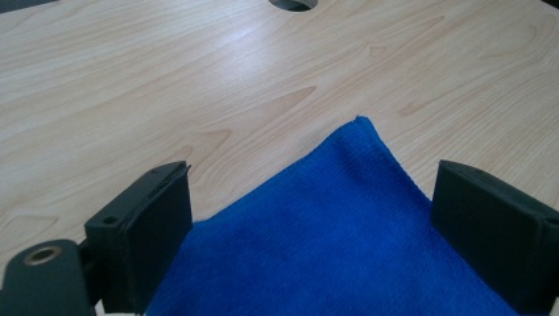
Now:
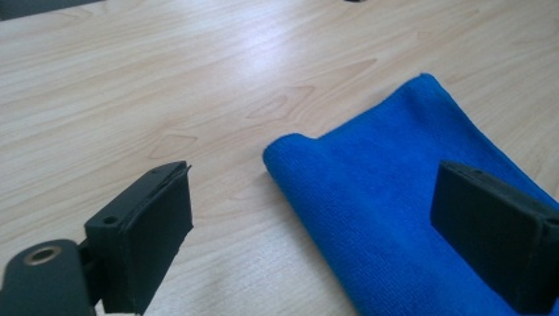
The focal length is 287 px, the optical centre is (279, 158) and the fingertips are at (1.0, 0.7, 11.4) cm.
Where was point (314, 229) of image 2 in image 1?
out of view
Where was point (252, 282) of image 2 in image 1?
out of view
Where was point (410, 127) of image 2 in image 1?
[345, 187]
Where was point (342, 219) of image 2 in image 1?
out of view
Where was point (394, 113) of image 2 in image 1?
[324, 170]
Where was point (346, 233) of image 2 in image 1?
out of view
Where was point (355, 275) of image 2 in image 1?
out of view
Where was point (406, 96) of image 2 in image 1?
[338, 148]
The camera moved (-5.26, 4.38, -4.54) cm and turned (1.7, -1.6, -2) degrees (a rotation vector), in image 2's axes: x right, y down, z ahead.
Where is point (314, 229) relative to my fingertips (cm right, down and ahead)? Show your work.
Same point in image 1: out of view, so can't triangulate
Estimated depth ≈ 14.5 cm
Right of the camera = (x − centre x) × depth / focal length = (314 − 279) × 14.5 / 287 = 1.8 cm
Down from the camera = (y − centre y) × depth / focal length = (229 − 158) × 14.5 / 287 = 3.6 cm
From the fingertips = (right, down, depth) − fingertips = (1.8, 3.6, 14.5) − (1.0, 0.7, 11.4) = (0.8, 2.9, 3.1) cm
Would closing now pinch that exact spot? no
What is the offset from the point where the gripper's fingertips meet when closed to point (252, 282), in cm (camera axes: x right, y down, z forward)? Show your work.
Same point in image 1: out of view, so can't triangulate
Estimated depth ≈ 14.3 cm
Right of the camera = (x − centre x) × depth / focal length = (252 − 279) × 14.3 / 287 = -1.3 cm
Down from the camera = (y − centre y) × depth / focal length = (282 − 158) × 14.3 / 287 = 6.2 cm
From the fingertips = (right, down, depth) − fingertips = (-1.3, 6.2, 14.3) − (1.0, 0.7, 11.4) = (-2.3, 5.5, 2.9) cm
Would closing now pinch that exact spot? no
